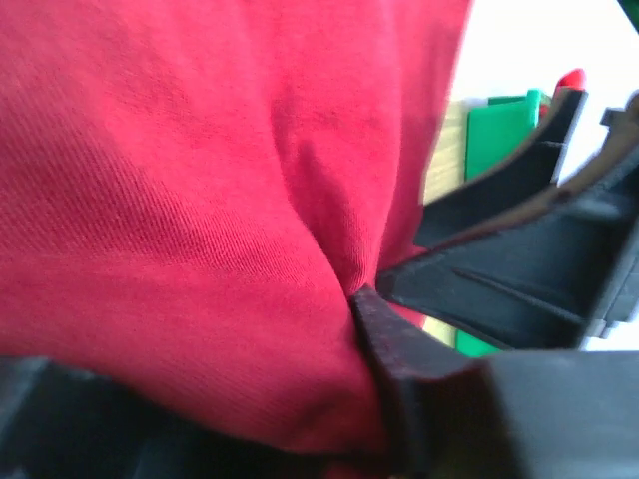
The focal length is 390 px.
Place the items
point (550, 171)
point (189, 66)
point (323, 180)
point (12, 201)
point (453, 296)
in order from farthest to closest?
point (550, 171), point (453, 296), point (323, 180), point (189, 66), point (12, 201)

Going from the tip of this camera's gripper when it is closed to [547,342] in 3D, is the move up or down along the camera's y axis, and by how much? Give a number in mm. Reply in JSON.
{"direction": "down", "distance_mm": 21}

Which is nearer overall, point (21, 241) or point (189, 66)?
point (21, 241)

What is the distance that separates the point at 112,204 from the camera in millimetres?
78

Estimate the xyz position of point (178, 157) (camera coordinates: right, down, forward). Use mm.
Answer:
(-35, -21, 93)

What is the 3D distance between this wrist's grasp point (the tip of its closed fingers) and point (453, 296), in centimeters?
5.9

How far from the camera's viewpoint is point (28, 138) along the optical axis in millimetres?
72

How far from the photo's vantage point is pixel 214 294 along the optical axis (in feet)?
0.288

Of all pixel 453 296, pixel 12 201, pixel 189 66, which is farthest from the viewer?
pixel 453 296

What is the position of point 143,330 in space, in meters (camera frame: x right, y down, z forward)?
(-0.034, 0.017, 0.075)

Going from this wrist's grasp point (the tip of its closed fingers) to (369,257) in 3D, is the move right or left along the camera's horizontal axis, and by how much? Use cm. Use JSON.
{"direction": "right", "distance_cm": 2.2}

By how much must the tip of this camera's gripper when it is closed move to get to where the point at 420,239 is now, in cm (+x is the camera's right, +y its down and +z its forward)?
(6.4, -2.0, 8.2)

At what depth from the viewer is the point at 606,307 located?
0.433 ft

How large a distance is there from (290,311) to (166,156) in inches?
1.86

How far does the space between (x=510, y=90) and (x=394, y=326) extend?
54.8cm

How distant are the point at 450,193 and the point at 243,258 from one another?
6.29 inches

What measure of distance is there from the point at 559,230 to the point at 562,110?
0.094 meters

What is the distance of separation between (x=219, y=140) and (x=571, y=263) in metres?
0.128

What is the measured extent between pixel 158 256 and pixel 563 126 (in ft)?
0.671

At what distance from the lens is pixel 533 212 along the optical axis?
137 mm

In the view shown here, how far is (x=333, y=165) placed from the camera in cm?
13.8

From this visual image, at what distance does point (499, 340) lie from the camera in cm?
15.4

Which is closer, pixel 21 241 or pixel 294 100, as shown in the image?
pixel 21 241

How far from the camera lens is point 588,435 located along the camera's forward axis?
0.030 m

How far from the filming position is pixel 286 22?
138 mm

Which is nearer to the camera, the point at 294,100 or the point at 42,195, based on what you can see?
the point at 42,195

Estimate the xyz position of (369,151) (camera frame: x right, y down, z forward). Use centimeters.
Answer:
(1.8, -3.6, 15.1)
